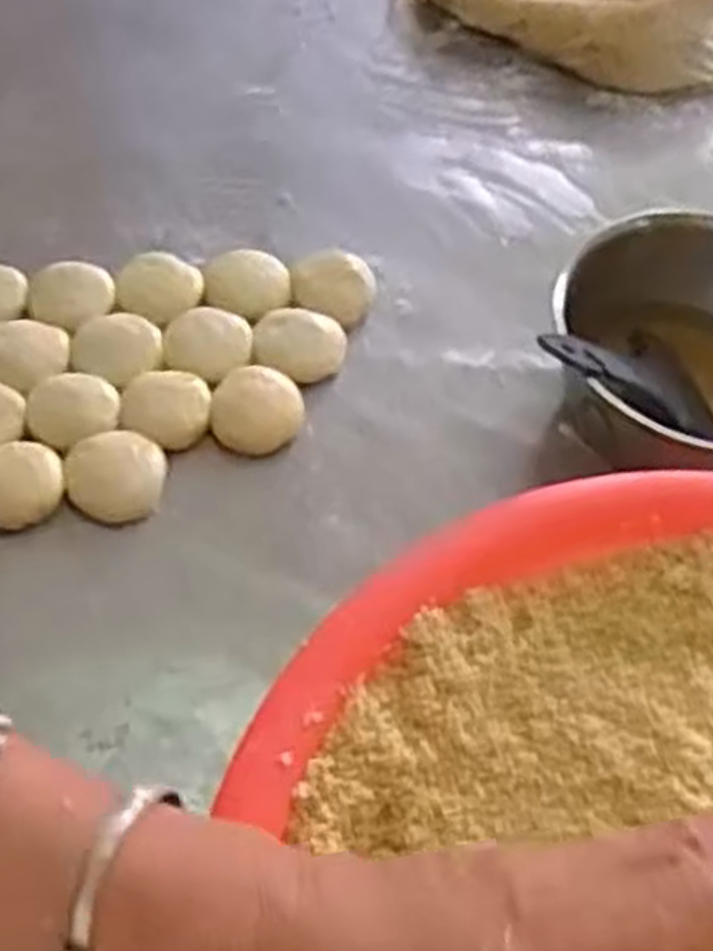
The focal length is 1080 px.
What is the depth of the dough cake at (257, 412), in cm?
65.9
